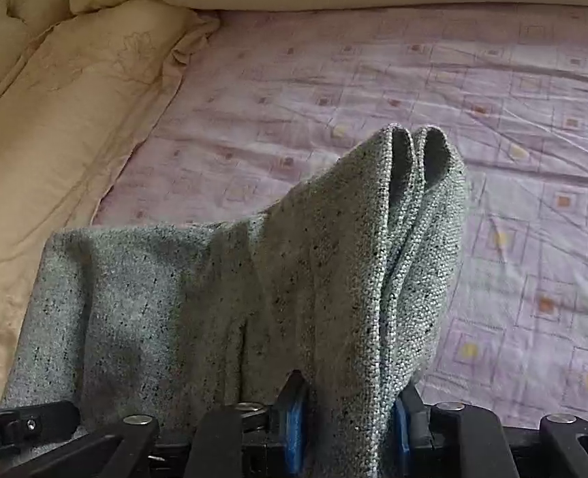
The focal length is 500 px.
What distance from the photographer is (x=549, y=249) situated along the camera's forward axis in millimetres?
313

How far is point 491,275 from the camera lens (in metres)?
0.321

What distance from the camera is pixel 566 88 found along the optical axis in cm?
38.5

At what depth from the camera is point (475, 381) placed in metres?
0.287

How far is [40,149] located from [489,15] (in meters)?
0.546

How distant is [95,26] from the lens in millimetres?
702

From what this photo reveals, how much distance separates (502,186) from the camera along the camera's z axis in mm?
358

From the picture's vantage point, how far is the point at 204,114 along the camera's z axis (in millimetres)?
591

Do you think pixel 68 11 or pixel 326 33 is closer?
pixel 326 33

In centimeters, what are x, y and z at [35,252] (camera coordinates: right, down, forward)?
(-30.8, 1.1, 54.6)

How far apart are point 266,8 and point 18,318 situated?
505mm

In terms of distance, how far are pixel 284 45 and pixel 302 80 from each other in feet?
0.310

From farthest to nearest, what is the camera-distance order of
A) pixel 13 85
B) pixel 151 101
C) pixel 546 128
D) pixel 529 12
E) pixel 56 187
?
1. pixel 13 85
2. pixel 151 101
3. pixel 56 187
4. pixel 529 12
5. pixel 546 128

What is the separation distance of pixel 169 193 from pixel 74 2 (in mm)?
515

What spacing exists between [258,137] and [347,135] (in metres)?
0.104

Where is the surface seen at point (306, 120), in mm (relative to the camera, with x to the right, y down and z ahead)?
(11, -117, 494)

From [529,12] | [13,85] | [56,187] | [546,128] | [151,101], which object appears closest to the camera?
[546,128]

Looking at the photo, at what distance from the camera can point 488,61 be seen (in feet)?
1.441

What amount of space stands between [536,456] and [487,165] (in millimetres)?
328

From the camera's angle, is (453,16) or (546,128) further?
(453,16)

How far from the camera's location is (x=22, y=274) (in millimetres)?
531

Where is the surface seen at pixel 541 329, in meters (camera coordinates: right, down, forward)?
(0.153, 0.056, 0.285)
